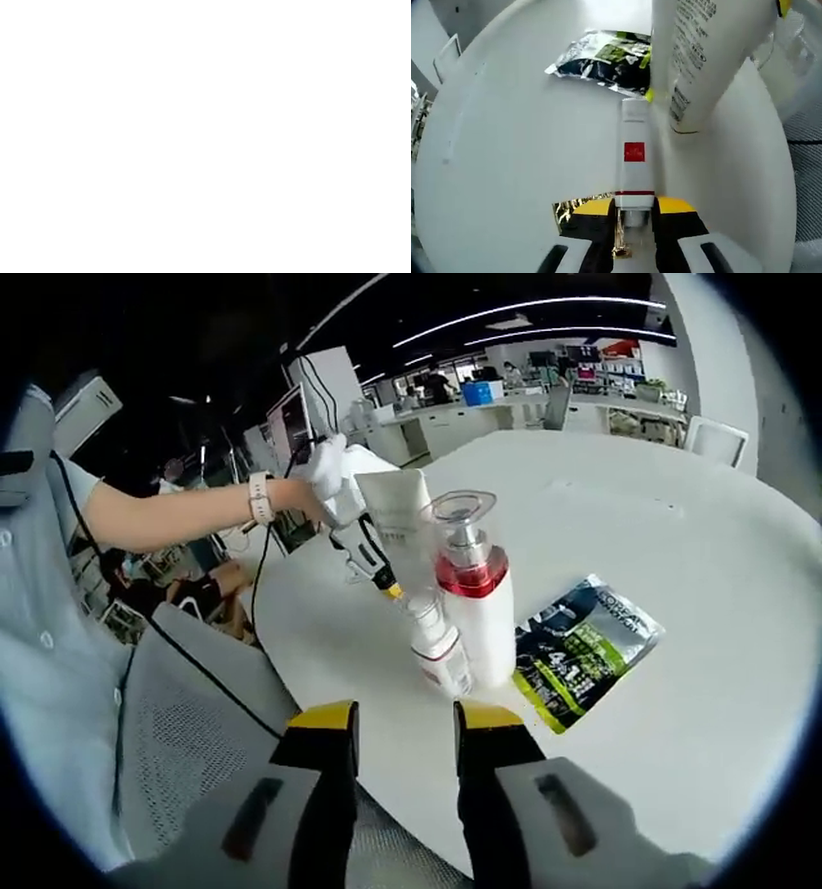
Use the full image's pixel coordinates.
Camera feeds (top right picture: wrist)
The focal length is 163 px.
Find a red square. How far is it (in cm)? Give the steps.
Location: (634, 143)
Edges: (624, 152), (644, 152)
Span in the image = 644 − 624 = 20 px
True span ≈ 1.6 cm
Depth = focal length × true span ÷ span in the image = 163 × 1.6 ÷ 20 = 13.0 cm
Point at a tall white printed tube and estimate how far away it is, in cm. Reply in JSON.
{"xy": [719, 25], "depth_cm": 4.1}
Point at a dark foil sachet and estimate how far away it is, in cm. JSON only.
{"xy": [607, 58], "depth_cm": 20.1}
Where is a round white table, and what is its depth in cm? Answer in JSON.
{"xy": [504, 155], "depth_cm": 16.0}
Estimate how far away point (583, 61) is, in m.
0.205
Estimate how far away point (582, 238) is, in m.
0.061
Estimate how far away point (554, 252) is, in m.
0.050
